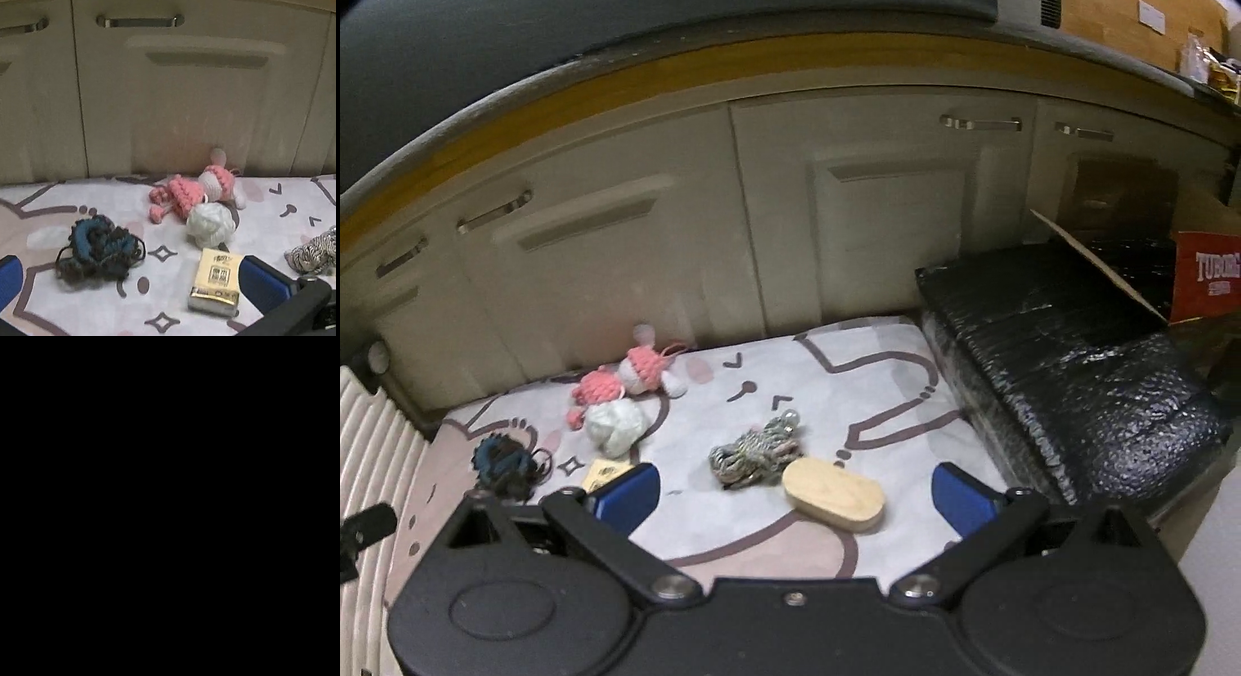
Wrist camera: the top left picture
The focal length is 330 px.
farther from viewpoint pixel [184, 7] vs the pink crochet doll seen at [193, 189] ... the pink crochet doll seen at [193, 189]
pixel [140, 222] range from camera ... 44.5 centimetres
the yellow tissue pack seen at [215, 279] z distance from camera ... 34.5 centimetres
the patterned mat seen at [271, 209] depth from viewpoint ... 48.6 centimetres
pixel [133, 89] distance from lens ... 42.9 centimetres
further back: pixel [13, 139] or pixel [49, 35] ... pixel [13, 139]
the patterned mat seen at [271, 209] ↔ the pink crochet doll seen at [193, 189] distance ... 13.6 centimetres
estimated depth of the white yarn ball seen at [210, 224] ... 39.5 centimetres
